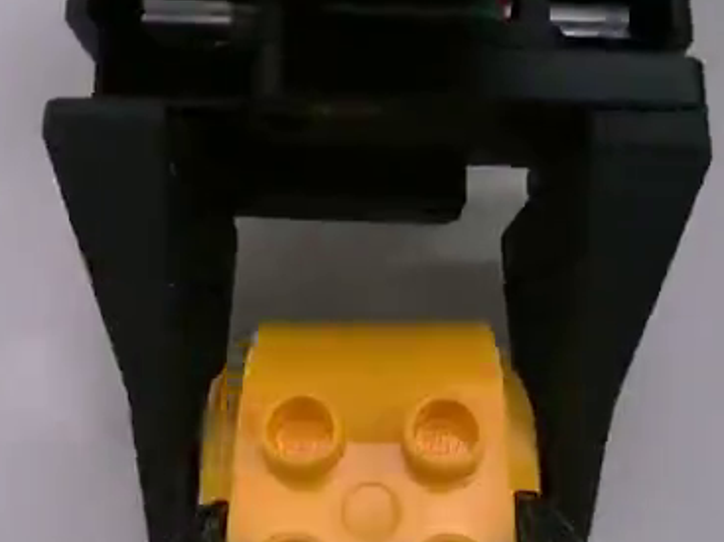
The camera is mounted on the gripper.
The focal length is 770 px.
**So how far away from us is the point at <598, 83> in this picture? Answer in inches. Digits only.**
5

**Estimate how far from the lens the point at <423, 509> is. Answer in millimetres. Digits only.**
86

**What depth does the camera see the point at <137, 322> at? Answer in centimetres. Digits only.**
12

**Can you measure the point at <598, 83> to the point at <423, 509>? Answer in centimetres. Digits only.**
7

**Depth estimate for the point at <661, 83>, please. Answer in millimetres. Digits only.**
115

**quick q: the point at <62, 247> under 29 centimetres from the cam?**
yes

